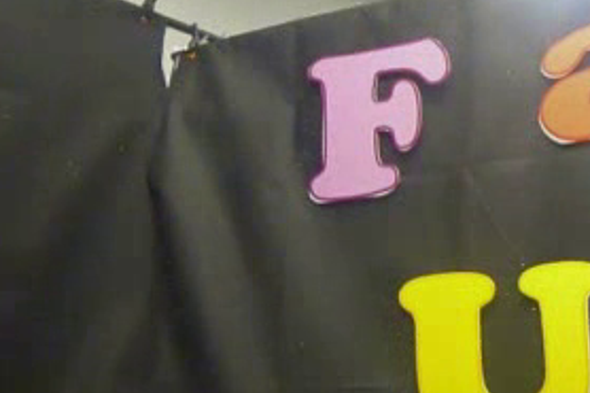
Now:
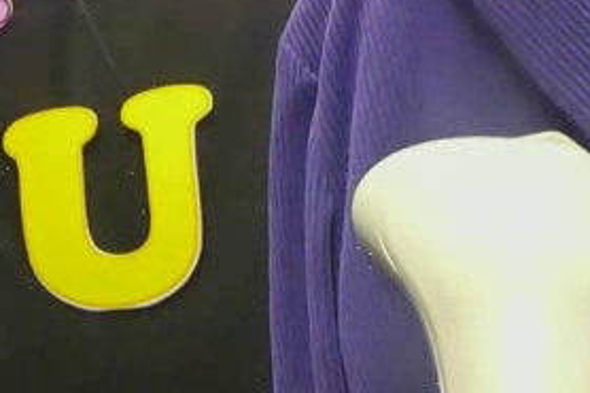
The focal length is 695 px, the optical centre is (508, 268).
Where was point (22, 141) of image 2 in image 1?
[419, 298]
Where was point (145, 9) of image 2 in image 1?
[531, 190]
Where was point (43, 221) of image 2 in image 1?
[438, 369]
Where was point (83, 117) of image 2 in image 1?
[481, 283]
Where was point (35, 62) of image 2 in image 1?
[421, 225]
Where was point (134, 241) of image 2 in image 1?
[528, 391]
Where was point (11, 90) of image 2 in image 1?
[399, 248]
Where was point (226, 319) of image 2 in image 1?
out of view
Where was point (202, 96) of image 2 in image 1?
out of view
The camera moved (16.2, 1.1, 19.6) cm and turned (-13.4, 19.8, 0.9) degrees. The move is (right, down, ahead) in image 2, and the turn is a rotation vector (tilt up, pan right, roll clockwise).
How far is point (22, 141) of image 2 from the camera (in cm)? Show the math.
Same point in image 1: (419, 298)
Lens distortion: too large to triangulate
Depth by eye ≈ 76.5 cm
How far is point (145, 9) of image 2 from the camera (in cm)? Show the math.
Same point in image 1: (531, 190)
Lens distortion: too large to triangulate
Depth by eye ≈ 78.6 cm
